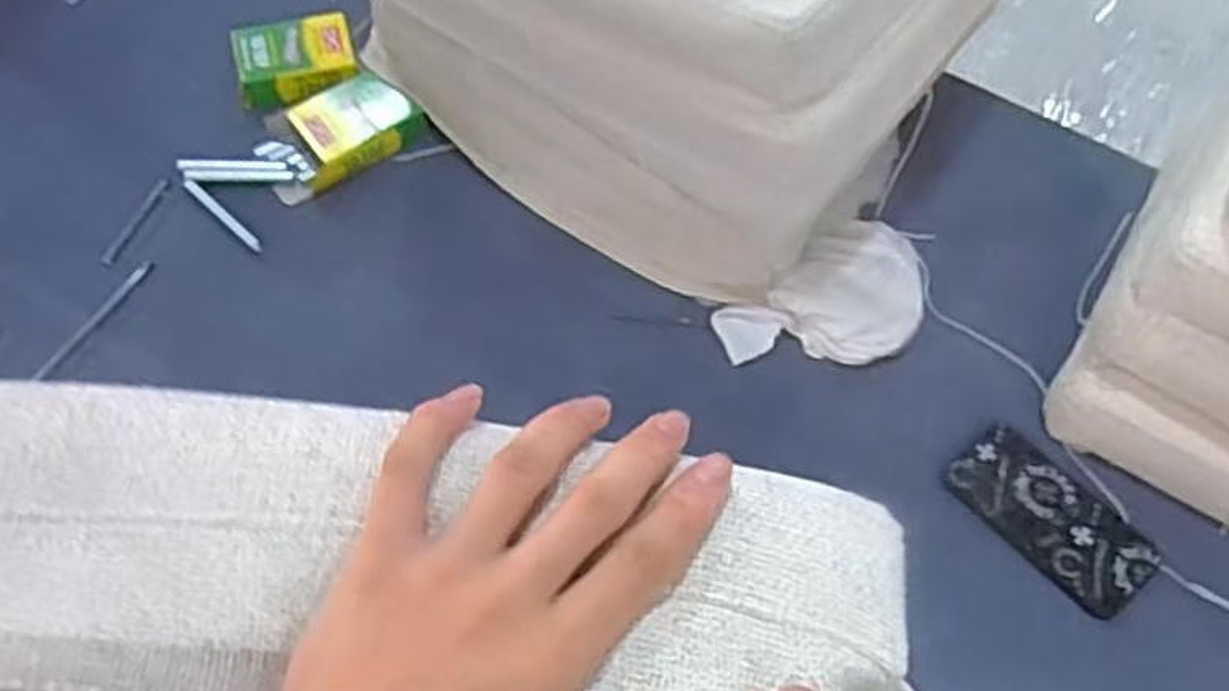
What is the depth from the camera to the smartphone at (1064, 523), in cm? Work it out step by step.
Opposite edges: (967, 444), (1141, 593)
Physical size across the view ≈ 18.2 cm
Size in pixels = sqrt((1141 - 967)^2 + (593 - 444)^2) = 229 px
Focal length ≈ 1000 px
Distance = focal length * physical size / size in pixels = 1000 * 18.2 / 229 = 79.5 cm
